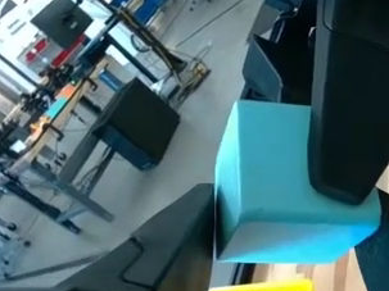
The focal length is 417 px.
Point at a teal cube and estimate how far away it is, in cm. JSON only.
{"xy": [277, 186], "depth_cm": 8.2}
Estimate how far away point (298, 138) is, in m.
0.088
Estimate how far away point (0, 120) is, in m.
4.358
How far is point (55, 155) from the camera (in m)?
3.768
